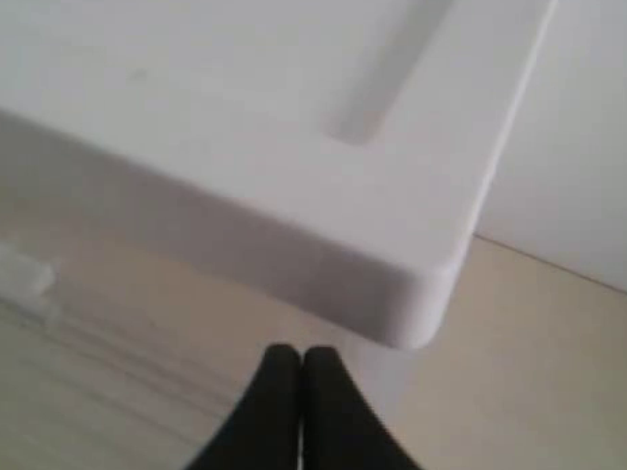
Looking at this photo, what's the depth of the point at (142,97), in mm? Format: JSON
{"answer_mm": 106}
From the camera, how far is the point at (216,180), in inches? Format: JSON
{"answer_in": 3.8}
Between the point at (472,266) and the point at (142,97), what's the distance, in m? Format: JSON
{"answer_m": 0.319}
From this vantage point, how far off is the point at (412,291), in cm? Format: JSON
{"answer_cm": 9.2}
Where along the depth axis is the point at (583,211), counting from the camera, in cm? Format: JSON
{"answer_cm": 34.5}
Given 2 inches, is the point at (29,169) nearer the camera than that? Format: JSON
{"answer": false}
